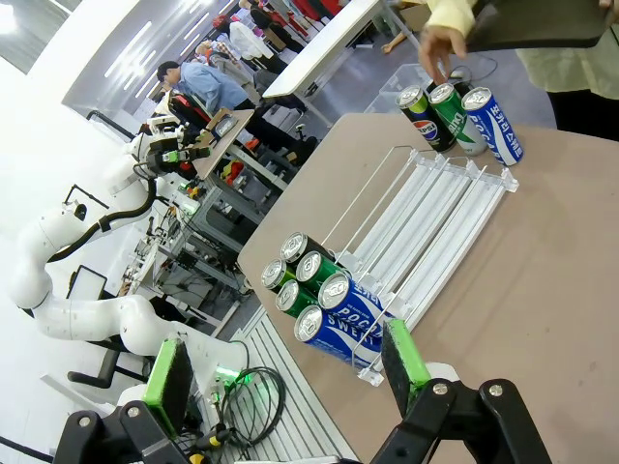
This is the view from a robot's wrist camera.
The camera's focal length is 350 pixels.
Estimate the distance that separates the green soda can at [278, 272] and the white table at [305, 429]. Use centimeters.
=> 40.2 centimetres.
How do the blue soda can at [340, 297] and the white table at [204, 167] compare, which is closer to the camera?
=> The blue soda can.
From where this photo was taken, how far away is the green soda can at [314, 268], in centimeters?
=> 50.7 centimetres.
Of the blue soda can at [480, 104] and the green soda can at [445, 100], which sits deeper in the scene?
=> The green soda can.
